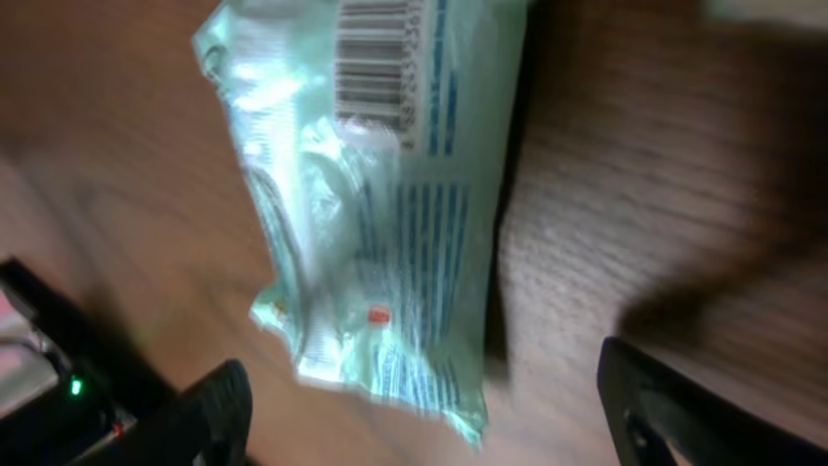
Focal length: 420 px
### What lateral offset separates the green packet at [366, 83] from the gripper's fingertips? Reply in plain English.
Something like 0.7 centimetres to the left.

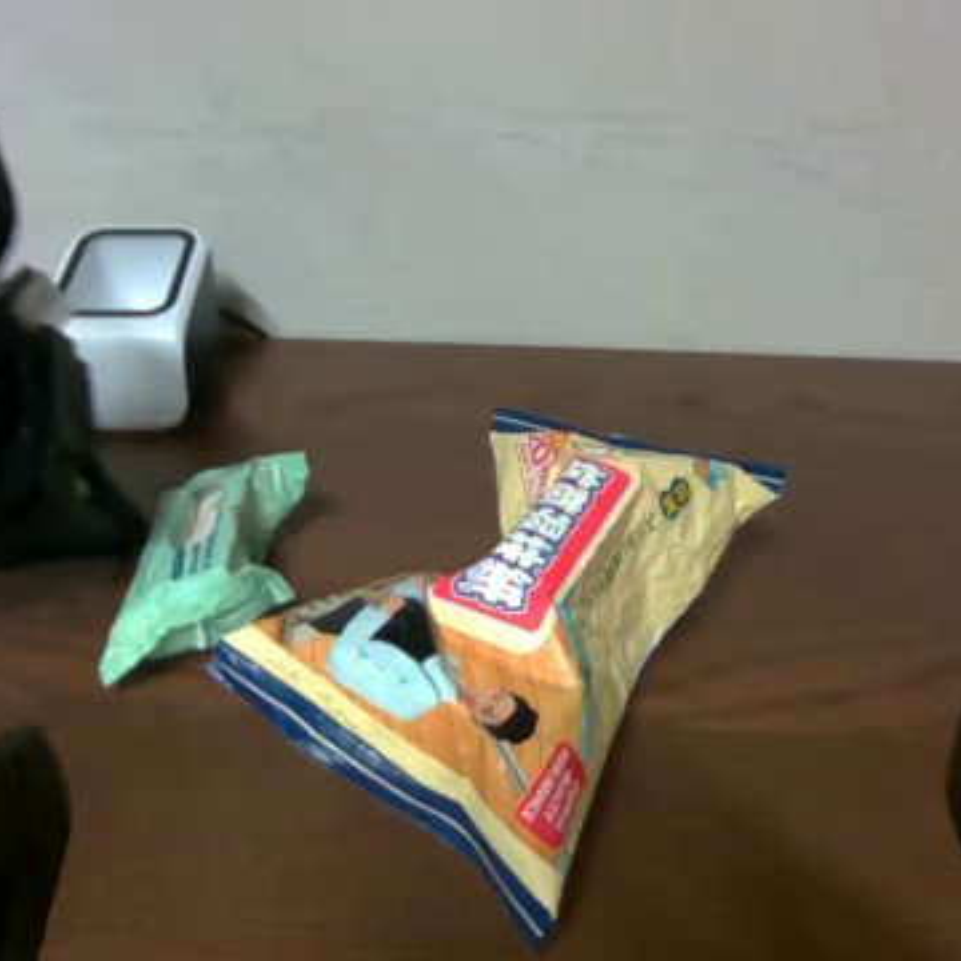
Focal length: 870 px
### What lateral offset separates the green pouch at [204, 588] from the gripper's fingertips? Reply in plain English.
Something like 11.1 centimetres to the left.

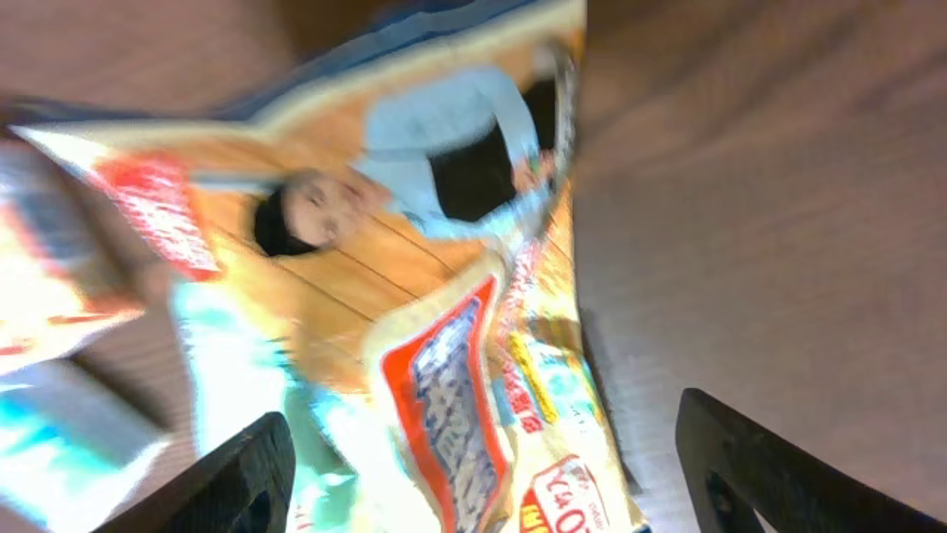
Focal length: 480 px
### What lateral offset separates the packet at [67, 301] from the gripper's fingertips? Reply in plain English.
Something like 15.1 centimetres to the left.

